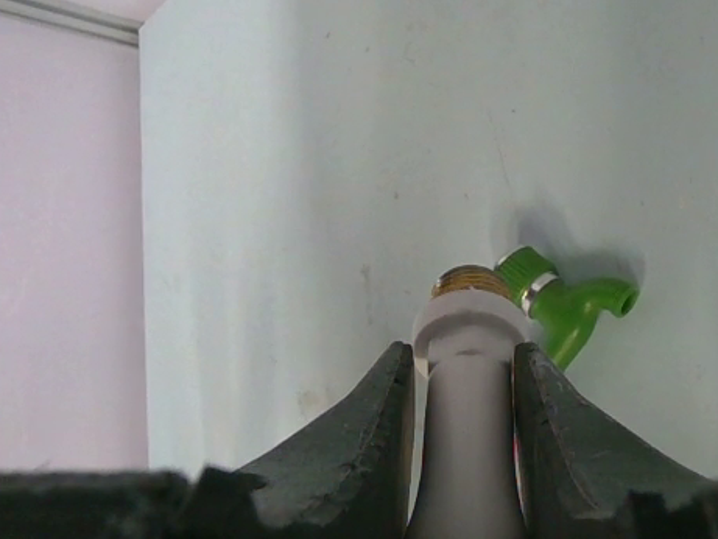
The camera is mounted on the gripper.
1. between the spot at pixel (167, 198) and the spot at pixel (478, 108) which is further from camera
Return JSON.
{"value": "spot at pixel (167, 198)"}
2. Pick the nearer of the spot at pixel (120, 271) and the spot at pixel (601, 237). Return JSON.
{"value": "spot at pixel (601, 237)"}
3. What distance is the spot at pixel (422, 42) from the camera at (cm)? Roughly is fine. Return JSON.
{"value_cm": 51}
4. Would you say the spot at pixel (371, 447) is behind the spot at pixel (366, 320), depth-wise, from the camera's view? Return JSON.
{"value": false}
